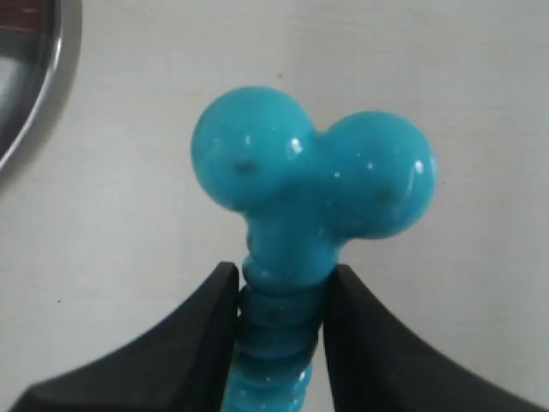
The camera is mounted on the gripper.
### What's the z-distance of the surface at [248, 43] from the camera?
253 mm

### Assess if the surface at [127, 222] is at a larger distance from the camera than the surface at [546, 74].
no

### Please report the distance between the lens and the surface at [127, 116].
240 mm

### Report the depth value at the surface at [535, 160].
272 mm

